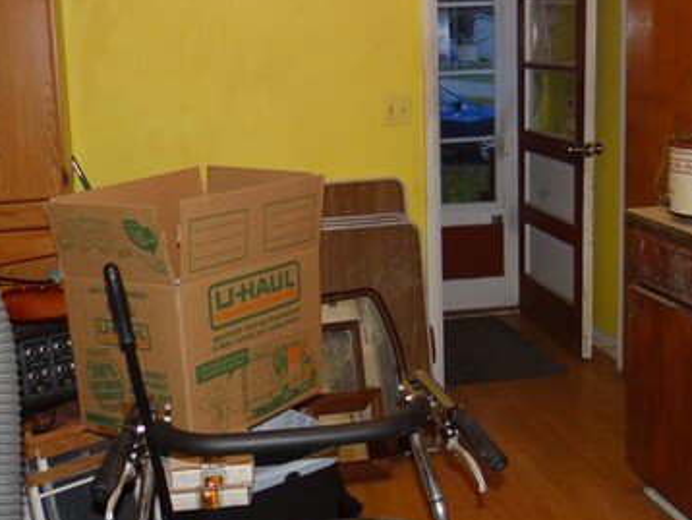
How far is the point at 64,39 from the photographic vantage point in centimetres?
332

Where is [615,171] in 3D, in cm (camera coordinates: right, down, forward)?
(116, -38, 414)

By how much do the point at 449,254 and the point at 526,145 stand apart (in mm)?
709

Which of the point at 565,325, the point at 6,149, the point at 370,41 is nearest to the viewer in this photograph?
the point at 6,149

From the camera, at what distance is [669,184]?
2822mm

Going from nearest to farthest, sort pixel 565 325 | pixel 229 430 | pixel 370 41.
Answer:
pixel 229 430 → pixel 370 41 → pixel 565 325

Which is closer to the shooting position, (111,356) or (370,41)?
(111,356)

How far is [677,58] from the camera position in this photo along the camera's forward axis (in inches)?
132

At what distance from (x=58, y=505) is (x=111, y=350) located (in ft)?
1.47

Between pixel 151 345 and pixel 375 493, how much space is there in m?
1.43

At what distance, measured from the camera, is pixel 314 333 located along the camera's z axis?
7.34ft

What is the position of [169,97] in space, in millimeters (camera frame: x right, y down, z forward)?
(-644, -591, 3454)

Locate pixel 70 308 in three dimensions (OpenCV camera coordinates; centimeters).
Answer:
(-60, 10, 211)

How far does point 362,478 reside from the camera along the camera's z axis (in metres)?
3.26

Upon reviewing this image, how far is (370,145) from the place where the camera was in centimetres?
365

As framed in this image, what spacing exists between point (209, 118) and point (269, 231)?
154cm

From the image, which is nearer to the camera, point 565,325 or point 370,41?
point 370,41

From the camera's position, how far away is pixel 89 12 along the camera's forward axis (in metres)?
3.33

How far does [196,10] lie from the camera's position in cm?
341

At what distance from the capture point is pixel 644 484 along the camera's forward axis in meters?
3.15

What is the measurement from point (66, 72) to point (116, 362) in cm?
161

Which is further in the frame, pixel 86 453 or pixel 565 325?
pixel 565 325

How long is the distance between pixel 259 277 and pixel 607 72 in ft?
8.53
